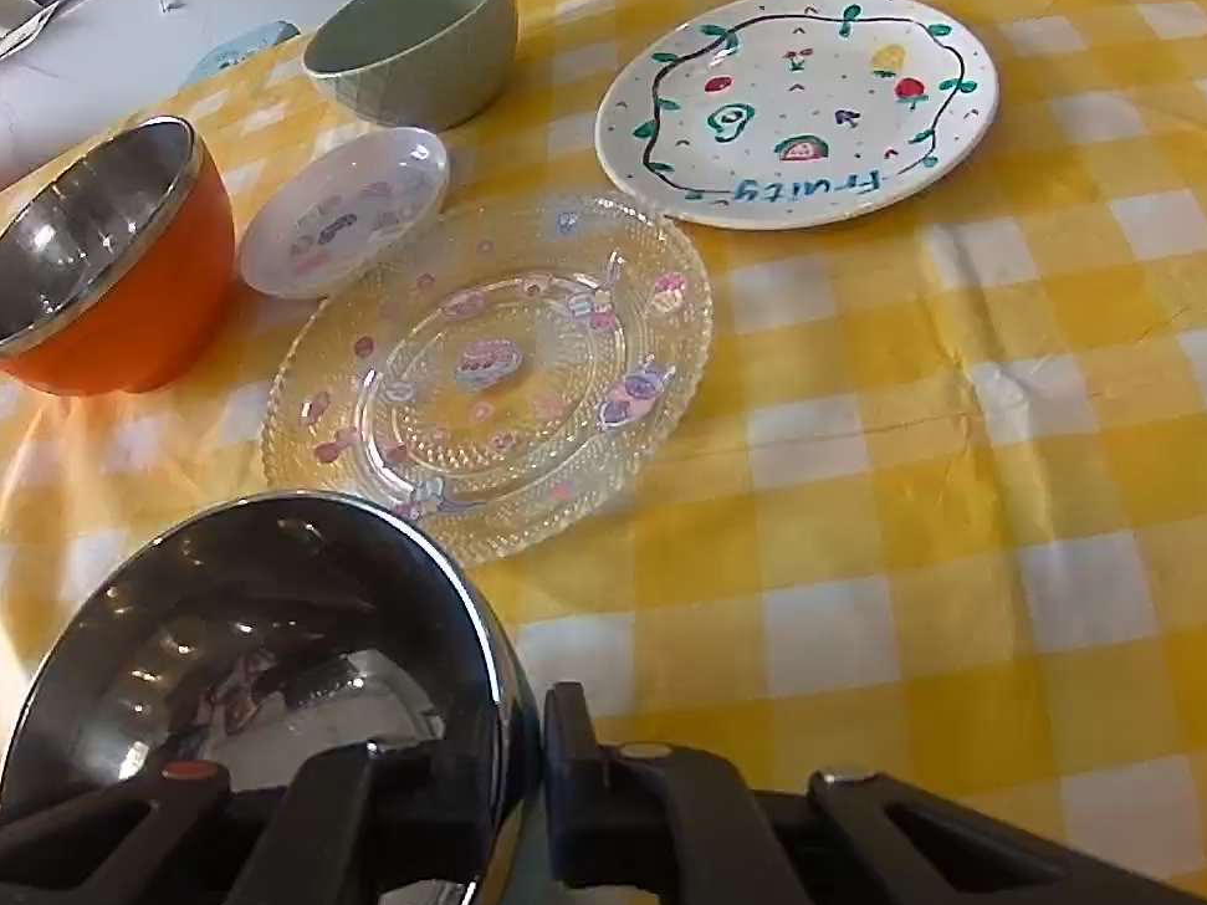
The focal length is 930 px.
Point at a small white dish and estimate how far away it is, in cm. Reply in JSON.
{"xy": [342, 210], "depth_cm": 36.9}
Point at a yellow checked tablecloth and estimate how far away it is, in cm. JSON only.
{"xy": [1096, 455], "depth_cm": 19.5}
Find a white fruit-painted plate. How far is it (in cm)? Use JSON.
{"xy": [798, 107], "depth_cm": 29.4}
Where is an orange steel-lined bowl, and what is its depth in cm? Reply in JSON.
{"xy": [114, 281], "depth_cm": 29.4}
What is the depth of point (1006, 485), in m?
0.20
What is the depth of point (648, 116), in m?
0.32
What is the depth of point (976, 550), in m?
0.20
